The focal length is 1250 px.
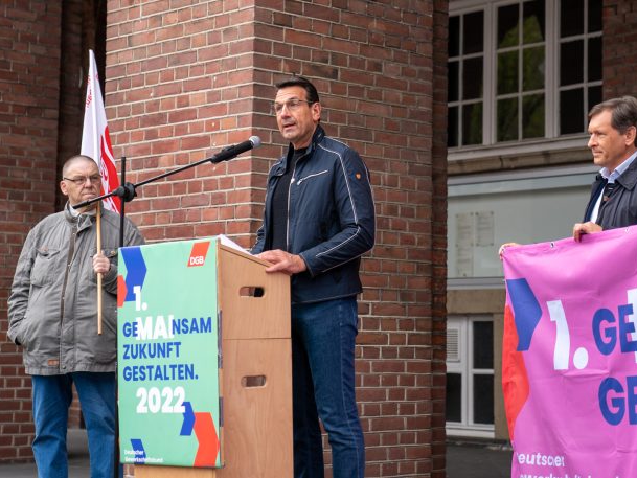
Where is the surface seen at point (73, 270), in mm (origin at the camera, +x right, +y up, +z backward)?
(-1282, -164, -6530)

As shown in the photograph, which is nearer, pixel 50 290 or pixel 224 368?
pixel 224 368

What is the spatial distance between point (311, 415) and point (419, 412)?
2.18 metres

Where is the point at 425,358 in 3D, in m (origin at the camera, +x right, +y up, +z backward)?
(0.67, -0.74, -7.80)

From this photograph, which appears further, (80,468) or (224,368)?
(80,468)

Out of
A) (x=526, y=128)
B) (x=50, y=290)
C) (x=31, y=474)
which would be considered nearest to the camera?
(x=50, y=290)

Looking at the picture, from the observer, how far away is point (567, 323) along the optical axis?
5085 mm

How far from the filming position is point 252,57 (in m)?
7.07

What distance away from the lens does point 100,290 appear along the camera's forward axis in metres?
6.29

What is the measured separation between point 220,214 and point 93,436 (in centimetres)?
147

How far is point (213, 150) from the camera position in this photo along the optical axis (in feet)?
23.8

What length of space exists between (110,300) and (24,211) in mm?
4181

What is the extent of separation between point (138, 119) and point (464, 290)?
7536 millimetres

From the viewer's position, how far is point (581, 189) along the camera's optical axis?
44.5ft

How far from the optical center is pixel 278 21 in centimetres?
721

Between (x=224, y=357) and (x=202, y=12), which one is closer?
(x=224, y=357)

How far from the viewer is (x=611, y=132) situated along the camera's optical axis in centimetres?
511

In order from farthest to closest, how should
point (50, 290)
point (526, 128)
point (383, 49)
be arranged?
point (526, 128) → point (383, 49) → point (50, 290)

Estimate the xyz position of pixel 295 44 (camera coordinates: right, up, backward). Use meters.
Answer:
(-0.13, 1.13, -7.25)

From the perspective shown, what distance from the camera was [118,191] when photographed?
577 centimetres

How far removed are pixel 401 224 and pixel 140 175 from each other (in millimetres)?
1641

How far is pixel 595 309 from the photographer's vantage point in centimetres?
496

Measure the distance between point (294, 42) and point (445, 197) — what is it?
5.59 feet
